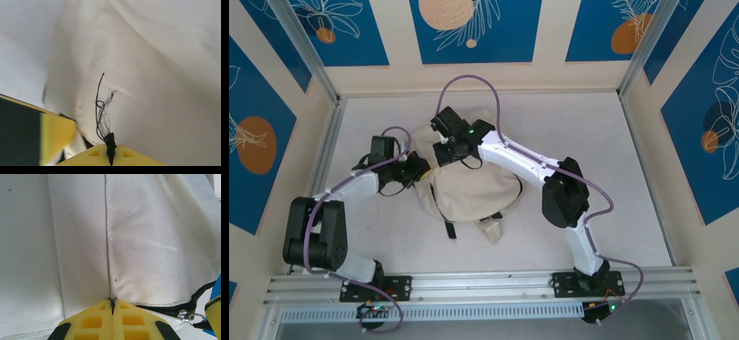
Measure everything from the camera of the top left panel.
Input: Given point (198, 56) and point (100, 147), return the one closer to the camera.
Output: point (100, 147)
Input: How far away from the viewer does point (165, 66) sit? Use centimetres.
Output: 22.9 centimetres
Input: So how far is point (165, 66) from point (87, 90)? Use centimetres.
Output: 10.7 centimetres
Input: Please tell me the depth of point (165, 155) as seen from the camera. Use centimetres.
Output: 21.0 centimetres
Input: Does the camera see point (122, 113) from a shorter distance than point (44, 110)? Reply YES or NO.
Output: NO
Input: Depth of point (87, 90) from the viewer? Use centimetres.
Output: 24.6 centimetres
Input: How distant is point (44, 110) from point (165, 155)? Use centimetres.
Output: 15.0 centimetres
